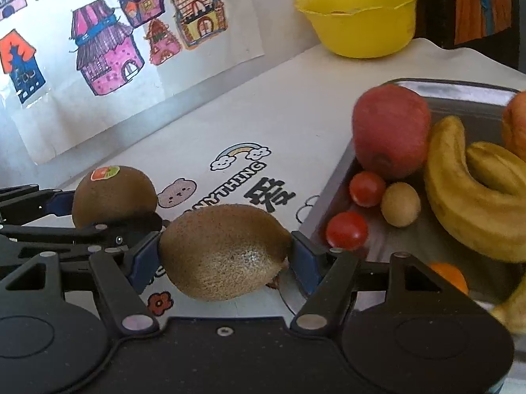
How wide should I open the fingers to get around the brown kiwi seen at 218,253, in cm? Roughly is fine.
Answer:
6 cm.
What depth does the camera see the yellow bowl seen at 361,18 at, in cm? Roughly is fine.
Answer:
33 cm.
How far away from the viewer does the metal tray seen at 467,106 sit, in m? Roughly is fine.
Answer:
0.24 m.
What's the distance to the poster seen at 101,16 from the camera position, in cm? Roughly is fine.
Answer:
30 cm.
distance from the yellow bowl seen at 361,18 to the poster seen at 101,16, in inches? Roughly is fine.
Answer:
13 in.
